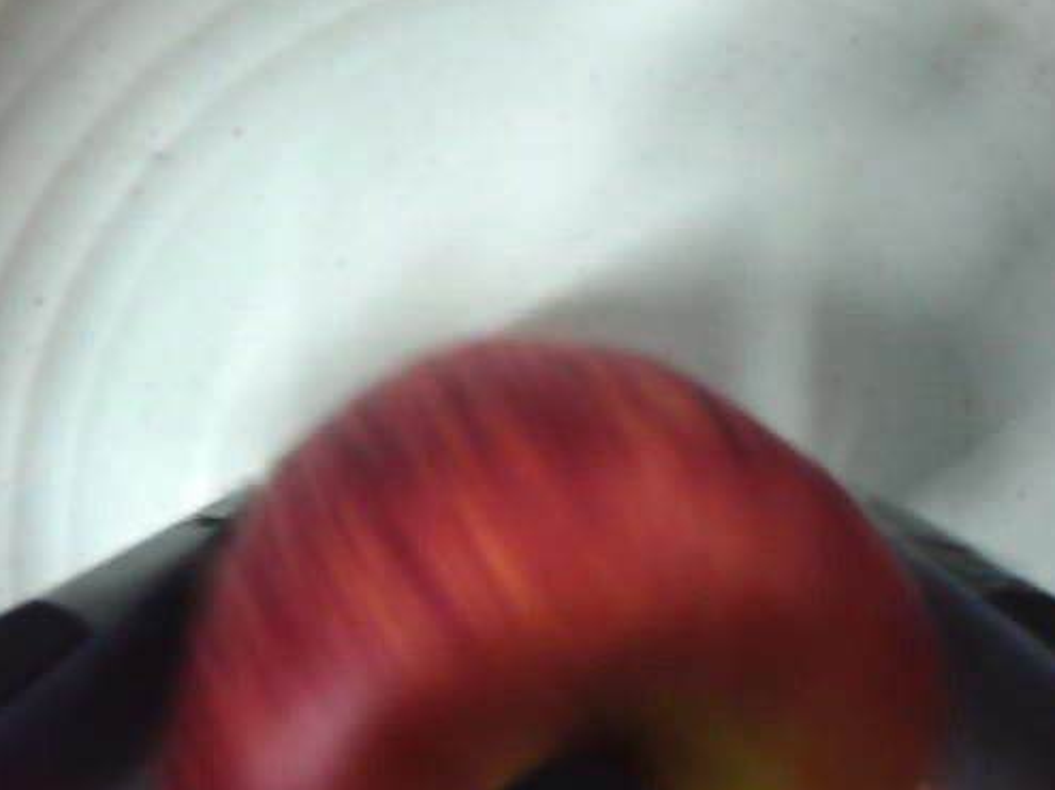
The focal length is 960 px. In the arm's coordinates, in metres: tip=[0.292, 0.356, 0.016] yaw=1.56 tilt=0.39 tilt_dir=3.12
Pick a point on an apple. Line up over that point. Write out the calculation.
Apple: pixel (560, 611)
Where the gripper would land: (554, 513)
Offset right in the picture ≈ 0.000 m
Offset up in the picture ≈ 0.003 m
Picture right, in the arm's axes = (cos(yaw), sin(yaw)) = (cos(1.56), sin(1.56)) = (0.011, 1.000)
Picture up, in the arm's axes = (-sin(yaw), cos(yaw)) = (-1.000, 0.011)
Move = offset right · picture right + offset up · picture up = 0.000 · (0.011, 1.000) + 0.003 · (-1.000, 0.011) = (-0.003, 0.000) m
New position = tip + move = (0.292, 0.356) + (-0.003, 0.000) = (0.289, 0.356) m
Length of the move = √((-0.003)² + 0.000²) = 0.003 m
Lined up before the move (within 0.02 m)? 0.003 < 0.02, so yes
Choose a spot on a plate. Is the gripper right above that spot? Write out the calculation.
Plate: pixel (285, 139)
Where the gripper would land: (554, 513)
Offset right in the picture ≈ -0.035 m
Offset up in the picture ≈ 0.049 m
Picture right, in the arm's axes = (cos(yaw), sin(yaw)) = (cos(1.56), sin(1.56)) = (0.011, 1.000)
Picture up, in the arm's axes = (-sin(yaw), cos(yaw)) = (-1.000, 0.011)
Move = offset right · picture right + offset up · picture up = -0.035 · (0.011, 1.000) + 0.049 · (-1.000, 0.011) = (-0.049, -0.034) m
New position = tip + move = (0.292, 0.356) + (-0.049, -0.034) = (0.243, 0.322) m
Length of the move = √((-0.049)² + (-0.034)²) = 0.060 m
Lined up (within 0.02 m)? 0.060 ≥ 0.02, so no
